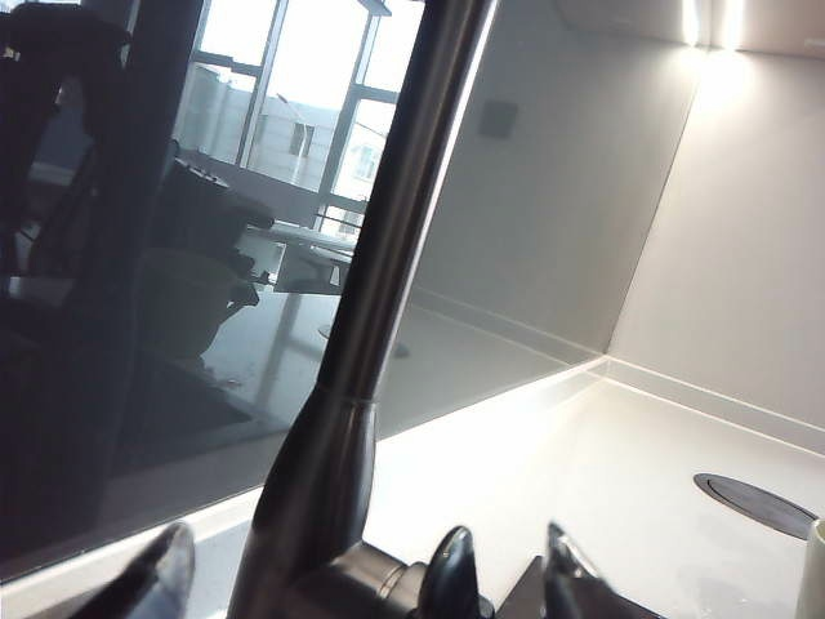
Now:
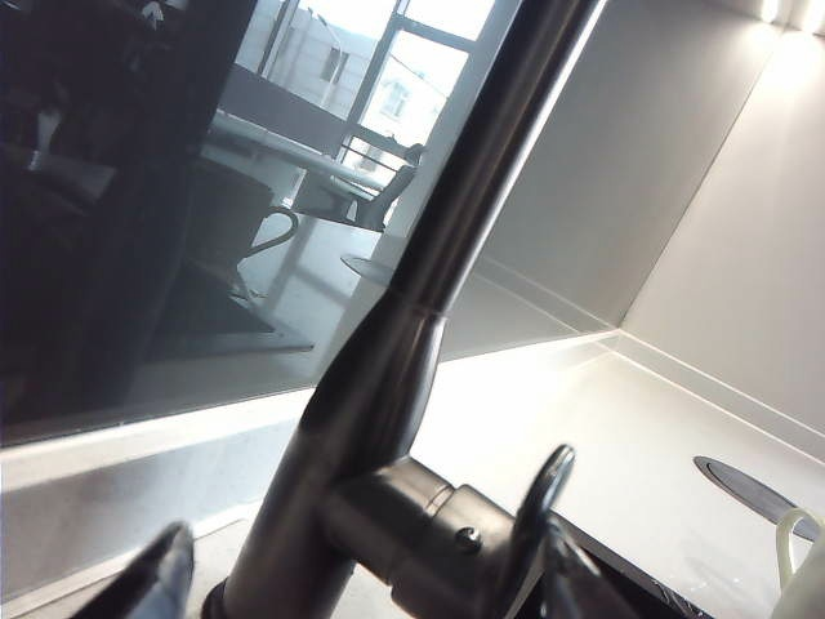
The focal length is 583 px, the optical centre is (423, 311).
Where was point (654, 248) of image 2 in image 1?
[624, 272]
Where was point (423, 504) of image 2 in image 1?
[377, 588]
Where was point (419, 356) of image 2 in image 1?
[355, 446]
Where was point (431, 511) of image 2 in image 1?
[383, 593]
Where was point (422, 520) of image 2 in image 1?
[375, 604]
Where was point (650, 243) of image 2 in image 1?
[619, 268]
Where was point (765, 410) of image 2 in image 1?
[763, 414]
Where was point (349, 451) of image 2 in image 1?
[301, 548]
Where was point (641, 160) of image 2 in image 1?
[589, 195]
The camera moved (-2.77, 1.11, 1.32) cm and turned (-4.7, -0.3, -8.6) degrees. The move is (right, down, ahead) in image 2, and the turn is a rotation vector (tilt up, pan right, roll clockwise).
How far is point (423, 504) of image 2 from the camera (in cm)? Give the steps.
Same point in image 1: (377, 588)
Lens distortion: small
Corrected for the turn = (377, 588) rotated by (4.7, 0.3, 8.6) degrees = (346, 522)
Disparity in x = 346 - 423 = -77 px
Pixels from centre = 346 - 423 = -77 px
Depth = (focal length * move right - pixels from centre * move ahead) / disparity = (583 * (-2.77) - (-77) * 1.32) / (-77) = (-1614.91 - (-101.64)) / (-77) = -1513.27 / (-77) = 19.7 cm
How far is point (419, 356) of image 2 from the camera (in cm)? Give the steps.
Same point in image 1: (355, 446)
Lens distortion: small
Corrected for the turn = (355, 446) rotated by (4.7, 0.3, 8.6) degrees = (343, 385)
Disparity in x = 343 - 419 = -76 px
Pixels from centre = 343 - 423 = -80 px
Depth = (focal length * move right - pixels from centre * move ahead) / disparity = (583 * (-2.77) - (-80) * 1.32) / (-76) = (-1614.91 - (-105.6)) / (-76) = -1509.31 / (-76) = 19.9 cm
